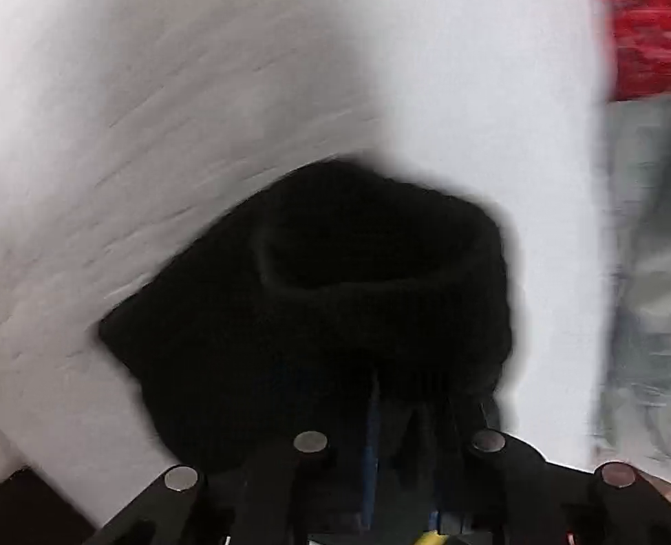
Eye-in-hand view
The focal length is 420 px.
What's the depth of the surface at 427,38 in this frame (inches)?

I'd say 7.5 in.

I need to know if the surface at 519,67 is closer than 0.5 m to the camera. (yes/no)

yes

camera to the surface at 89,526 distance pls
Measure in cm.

16.4 cm from the camera.

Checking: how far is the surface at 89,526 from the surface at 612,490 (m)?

0.227 m or so.

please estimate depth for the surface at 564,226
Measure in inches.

Looks like 13.2 in.

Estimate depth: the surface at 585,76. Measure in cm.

Close to 31.2 cm.

